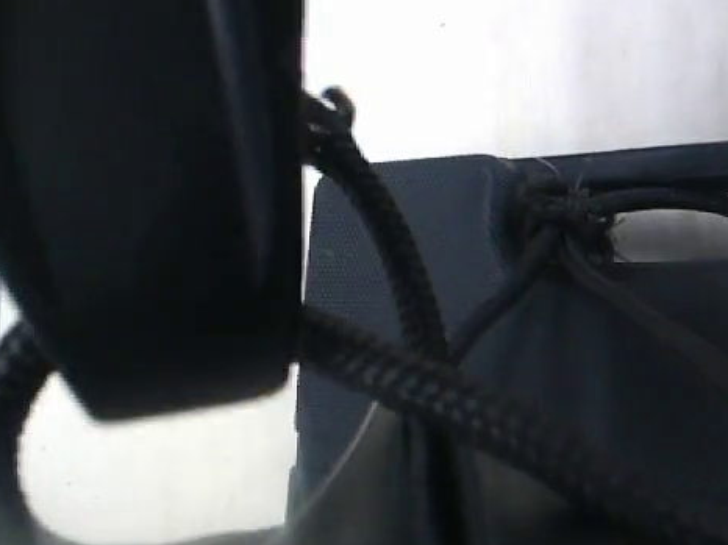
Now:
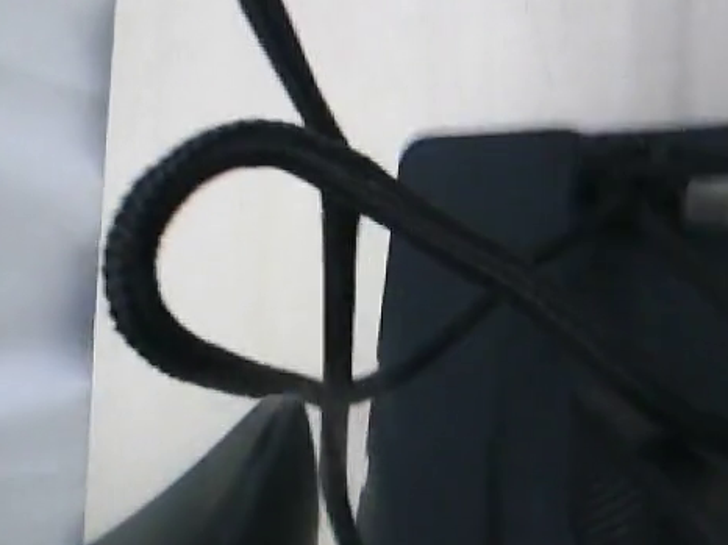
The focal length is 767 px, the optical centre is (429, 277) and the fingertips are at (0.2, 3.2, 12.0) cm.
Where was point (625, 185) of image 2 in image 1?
[552, 220]
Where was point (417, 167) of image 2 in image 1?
[330, 206]
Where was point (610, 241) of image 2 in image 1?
[540, 283]
